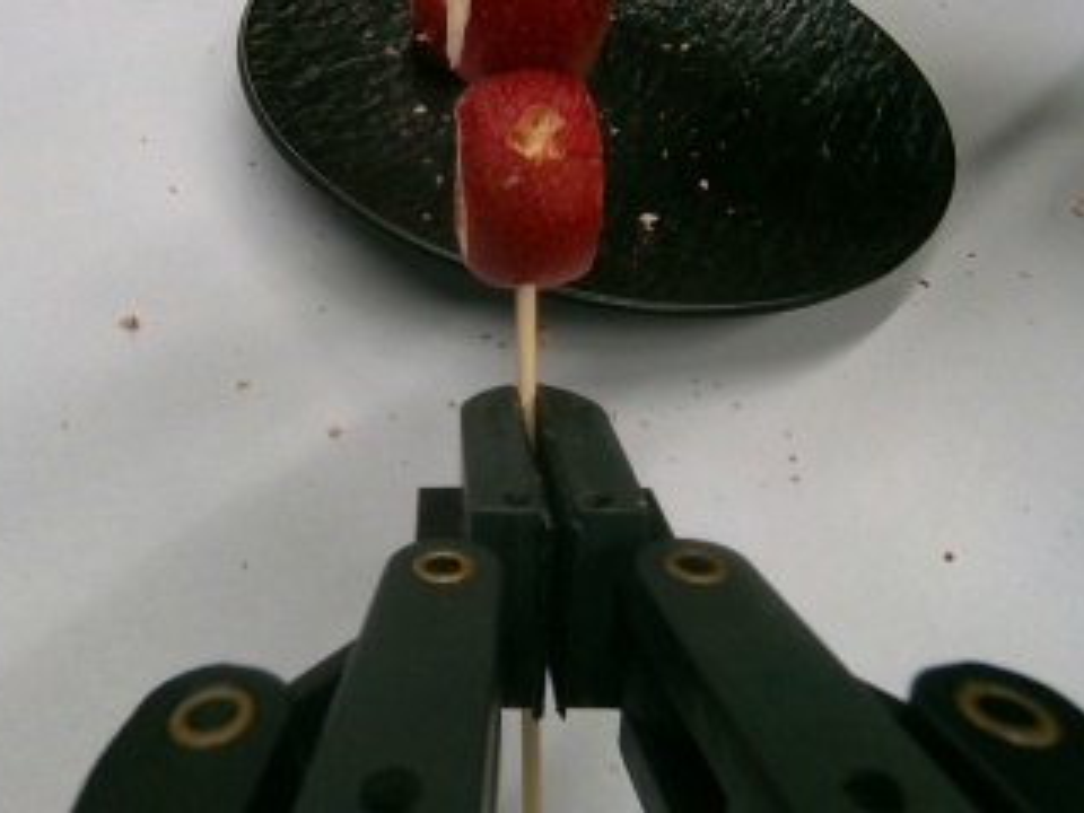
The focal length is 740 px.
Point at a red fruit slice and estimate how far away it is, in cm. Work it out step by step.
Position in the image: (526, 127)
Edges: (528, 72), (528, 282)
Apparent span = 282 − 72 = 210 px
True span ≈ 2.6 cm
Distance from the camera = focal length × true span / apparent span = 740 × 2.6 / 210 = 9.2 cm
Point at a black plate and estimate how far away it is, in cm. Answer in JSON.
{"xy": [777, 127], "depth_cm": 22.5}
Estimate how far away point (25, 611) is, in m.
0.13
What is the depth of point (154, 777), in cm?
5.1
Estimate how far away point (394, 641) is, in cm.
6.2
